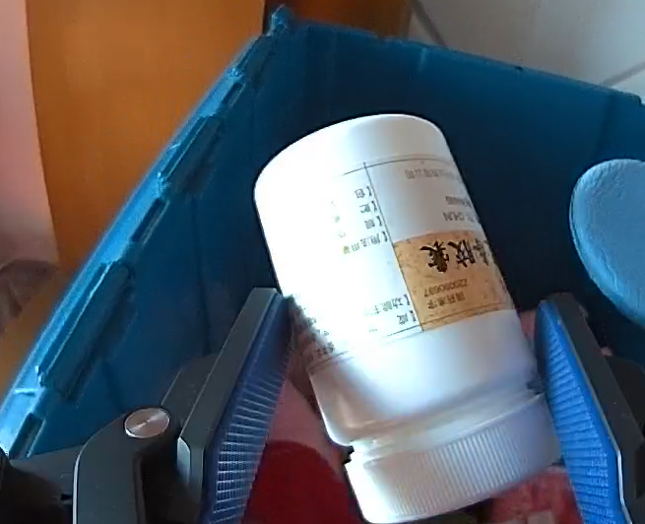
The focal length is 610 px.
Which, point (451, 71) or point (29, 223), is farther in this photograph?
point (29, 223)

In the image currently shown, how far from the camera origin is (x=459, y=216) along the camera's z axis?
4.58 inches

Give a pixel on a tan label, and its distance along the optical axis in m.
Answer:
[455, 277], 0.110 m

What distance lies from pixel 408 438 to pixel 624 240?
6.5 centimetres

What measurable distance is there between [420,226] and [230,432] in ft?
0.171

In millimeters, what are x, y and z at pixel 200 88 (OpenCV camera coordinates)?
(-124, -168, 577)

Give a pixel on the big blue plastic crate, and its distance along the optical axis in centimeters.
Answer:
(191,222), 28.9 centimeters

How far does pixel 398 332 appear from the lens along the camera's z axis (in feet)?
0.353

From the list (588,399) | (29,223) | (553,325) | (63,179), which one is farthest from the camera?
(29,223)

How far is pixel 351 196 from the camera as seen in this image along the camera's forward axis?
0.373ft

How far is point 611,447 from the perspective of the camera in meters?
0.070

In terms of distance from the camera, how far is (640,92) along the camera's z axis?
583 millimetres

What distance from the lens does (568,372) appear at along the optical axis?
9.1cm

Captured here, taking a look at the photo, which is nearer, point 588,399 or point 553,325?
point 588,399

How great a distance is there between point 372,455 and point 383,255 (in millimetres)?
37

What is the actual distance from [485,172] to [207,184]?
0.290 meters

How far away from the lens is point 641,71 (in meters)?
0.569

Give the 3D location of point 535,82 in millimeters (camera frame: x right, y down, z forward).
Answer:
(170, -142, 450)

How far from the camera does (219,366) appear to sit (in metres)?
0.097
